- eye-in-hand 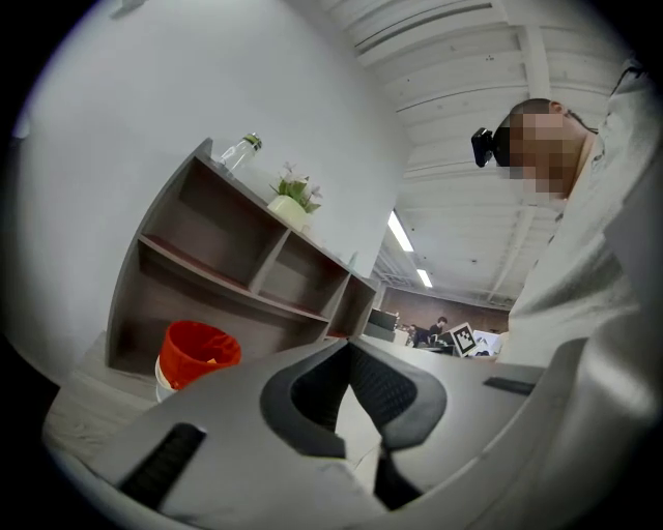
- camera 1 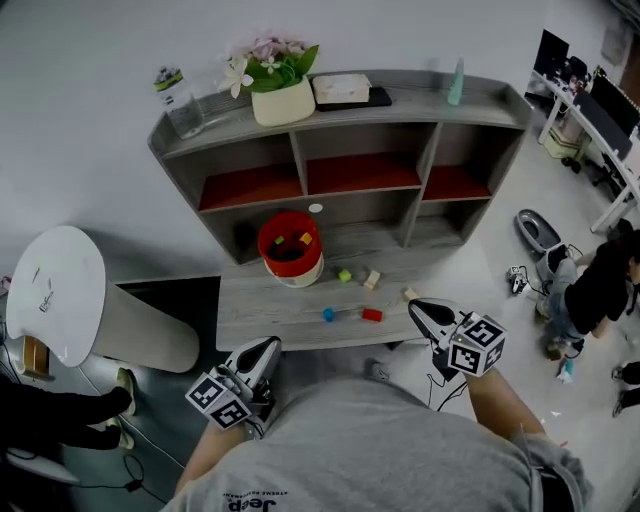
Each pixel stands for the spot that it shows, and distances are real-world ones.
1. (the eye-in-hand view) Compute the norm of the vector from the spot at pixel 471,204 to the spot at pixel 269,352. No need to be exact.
2.5m
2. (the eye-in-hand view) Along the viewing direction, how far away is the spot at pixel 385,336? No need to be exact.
2.4m
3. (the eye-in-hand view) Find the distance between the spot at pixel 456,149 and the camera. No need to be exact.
1.1m
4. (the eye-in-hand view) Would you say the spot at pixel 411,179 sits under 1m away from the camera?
no
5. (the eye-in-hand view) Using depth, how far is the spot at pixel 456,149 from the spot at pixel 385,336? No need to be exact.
2.7m
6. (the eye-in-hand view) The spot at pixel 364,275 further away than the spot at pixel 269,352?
yes
